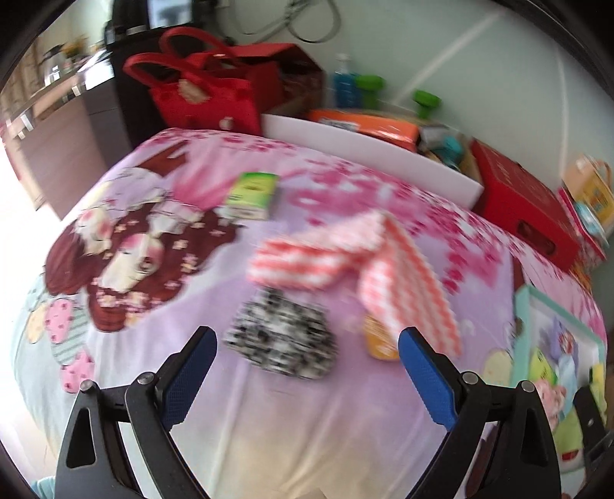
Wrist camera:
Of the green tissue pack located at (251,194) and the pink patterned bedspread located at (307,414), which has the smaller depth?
pink patterned bedspread
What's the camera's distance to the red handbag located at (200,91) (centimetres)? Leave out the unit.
33.5
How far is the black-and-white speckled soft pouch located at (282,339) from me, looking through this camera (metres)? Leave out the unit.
0.146
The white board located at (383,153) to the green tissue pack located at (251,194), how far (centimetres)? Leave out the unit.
22.8
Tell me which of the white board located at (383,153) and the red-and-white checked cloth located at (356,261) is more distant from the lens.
white board
